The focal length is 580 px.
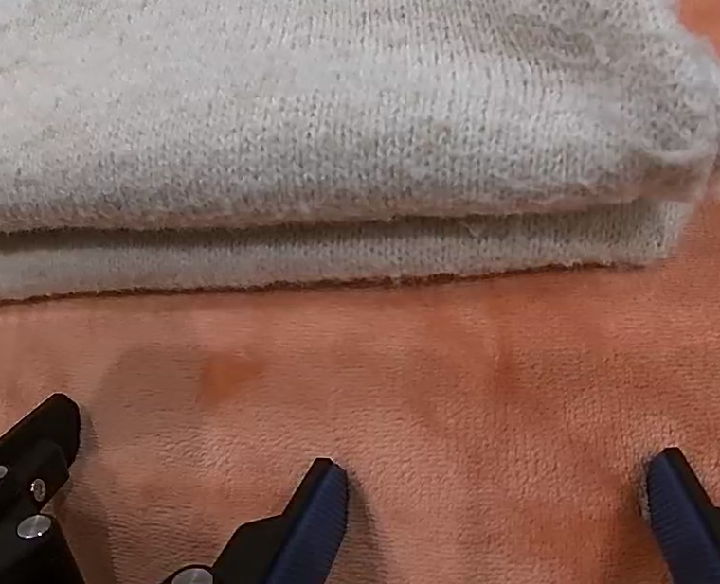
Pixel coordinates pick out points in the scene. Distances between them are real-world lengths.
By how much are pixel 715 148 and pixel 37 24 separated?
185 mm

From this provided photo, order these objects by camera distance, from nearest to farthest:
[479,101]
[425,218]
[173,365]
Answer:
[479,101]
[425,218]
[173,365]

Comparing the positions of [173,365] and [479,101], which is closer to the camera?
[479,101]

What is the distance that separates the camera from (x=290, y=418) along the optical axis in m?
0.13

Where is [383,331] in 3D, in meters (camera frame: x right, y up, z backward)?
(0.005, -0.009, -0.137)

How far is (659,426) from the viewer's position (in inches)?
4.25

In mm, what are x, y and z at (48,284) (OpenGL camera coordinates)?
(-95, 3, -158)

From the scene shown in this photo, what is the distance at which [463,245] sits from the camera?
127 mm

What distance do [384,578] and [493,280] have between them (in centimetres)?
7.3

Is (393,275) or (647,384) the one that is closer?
(647,384)

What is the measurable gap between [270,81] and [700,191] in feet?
0.29

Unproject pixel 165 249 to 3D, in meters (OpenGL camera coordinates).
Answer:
(-0.050, 0.011, -0.142)

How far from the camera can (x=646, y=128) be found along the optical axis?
9.0 cm

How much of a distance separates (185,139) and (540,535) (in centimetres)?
10.7

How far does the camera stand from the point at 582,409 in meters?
0.12

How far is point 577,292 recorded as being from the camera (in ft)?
0.42

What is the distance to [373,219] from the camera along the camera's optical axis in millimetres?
118

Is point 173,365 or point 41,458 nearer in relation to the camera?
point 41,458

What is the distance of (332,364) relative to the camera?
136 millimetres

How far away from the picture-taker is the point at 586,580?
0.316 ft

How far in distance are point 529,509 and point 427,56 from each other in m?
0.09

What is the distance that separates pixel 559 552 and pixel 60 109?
15.1 cm

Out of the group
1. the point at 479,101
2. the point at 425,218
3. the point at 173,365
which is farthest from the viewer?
the point at 173,365
